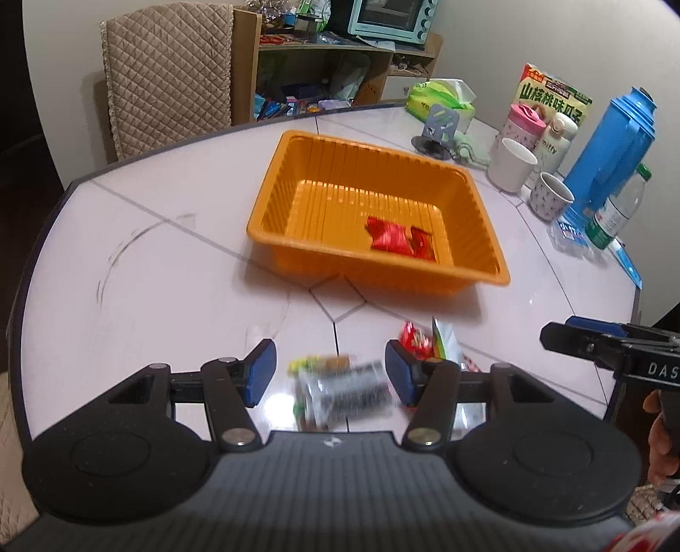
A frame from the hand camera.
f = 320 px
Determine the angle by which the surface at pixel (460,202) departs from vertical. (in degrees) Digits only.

12

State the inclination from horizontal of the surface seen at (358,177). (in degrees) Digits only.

76

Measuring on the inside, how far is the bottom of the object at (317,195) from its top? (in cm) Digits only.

6.7

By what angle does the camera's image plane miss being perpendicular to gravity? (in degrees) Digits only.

38

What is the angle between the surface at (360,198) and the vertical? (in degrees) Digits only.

88

